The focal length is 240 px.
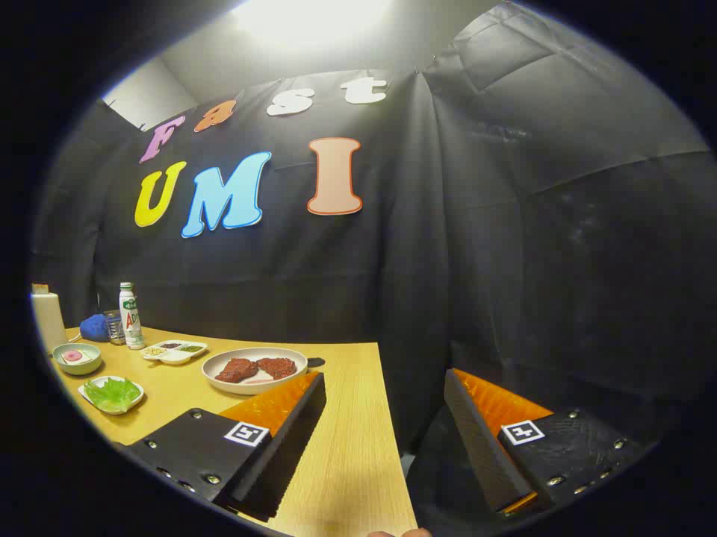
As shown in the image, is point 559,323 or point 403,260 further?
point 403,260

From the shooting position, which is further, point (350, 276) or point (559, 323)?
point (350, 276)

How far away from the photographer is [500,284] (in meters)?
0.548

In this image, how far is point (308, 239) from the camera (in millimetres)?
695

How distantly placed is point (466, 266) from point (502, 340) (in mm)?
250

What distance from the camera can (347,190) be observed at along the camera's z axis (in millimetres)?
691

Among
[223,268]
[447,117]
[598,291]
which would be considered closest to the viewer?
[598,291]

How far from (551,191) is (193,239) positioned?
108.1 centimetres

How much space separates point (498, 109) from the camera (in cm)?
41.6

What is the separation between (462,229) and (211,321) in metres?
0.833

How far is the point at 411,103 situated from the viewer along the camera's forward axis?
0.556 m

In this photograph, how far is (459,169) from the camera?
0.539m

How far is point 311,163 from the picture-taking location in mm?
705

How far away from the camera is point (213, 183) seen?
72.8 centimetres

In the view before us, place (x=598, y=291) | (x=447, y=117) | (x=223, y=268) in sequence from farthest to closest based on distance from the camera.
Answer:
(x=223, y=268)
(x=447, y=117)
(x=598, y=291)

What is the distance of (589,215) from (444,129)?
459mm

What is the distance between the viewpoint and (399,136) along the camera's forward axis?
2.028 ft

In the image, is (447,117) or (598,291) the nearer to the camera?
(598,291)

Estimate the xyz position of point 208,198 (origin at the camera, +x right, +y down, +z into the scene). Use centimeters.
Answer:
(-54.5, -29.1, 72.5)

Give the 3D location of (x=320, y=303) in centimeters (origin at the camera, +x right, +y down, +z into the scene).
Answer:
(-11.0, 11.0, 67.6)

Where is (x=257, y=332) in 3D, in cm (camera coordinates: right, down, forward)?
(-31.5, 21.7, 68.1)

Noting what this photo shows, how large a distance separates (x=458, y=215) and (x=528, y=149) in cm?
28.1

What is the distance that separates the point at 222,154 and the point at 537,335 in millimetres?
1222
